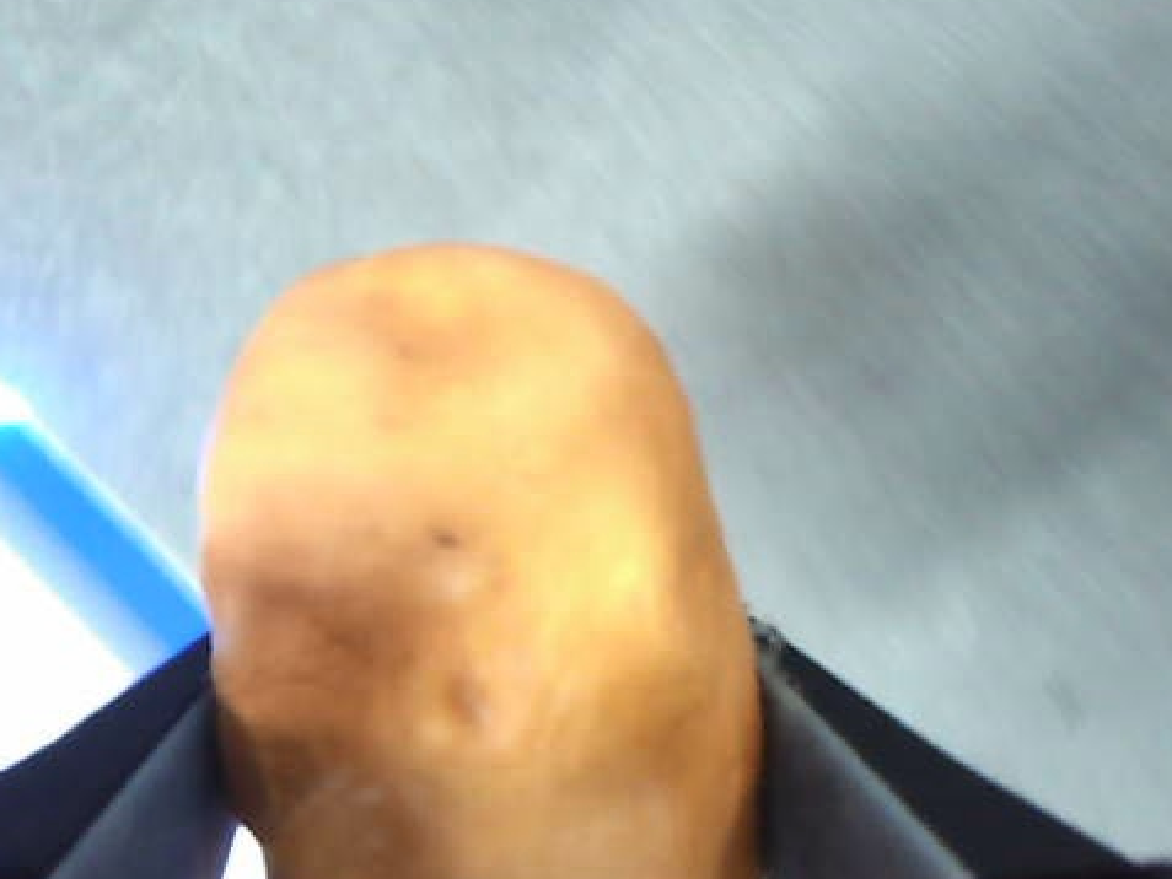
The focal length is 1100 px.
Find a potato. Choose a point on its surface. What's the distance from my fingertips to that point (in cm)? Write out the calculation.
Where the fingertips would meet: at (509, 644), depth ≈ 13.4 cm
Potato: at (482, 649), depth ≈ 8.9 cm
Forward = object depth − fingertip depth = 8.9 − 13.4 = -4.5 cm
Right of the fingertips ≈ -0.2 cm
Down from the fingertips ≈ -0.8 cm
Distance = √(forward² + right² + down²) = √((-4.5)² + (-0.2)² + (-0.8)²) = 4.6 cm
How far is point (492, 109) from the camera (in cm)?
23.7
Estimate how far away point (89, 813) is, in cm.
8.4
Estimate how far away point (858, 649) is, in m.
0.25
